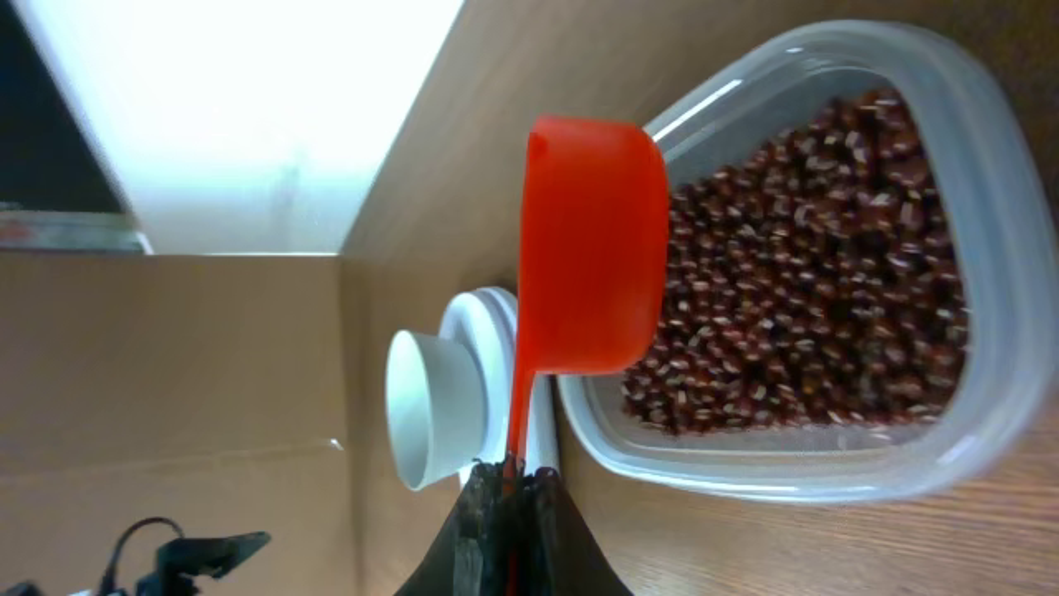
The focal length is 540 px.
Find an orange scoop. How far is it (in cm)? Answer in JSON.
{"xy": [598, 189], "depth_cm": 10.0}
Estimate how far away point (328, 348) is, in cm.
117.4
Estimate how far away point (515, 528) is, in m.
0.078
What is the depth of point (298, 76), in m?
0.615
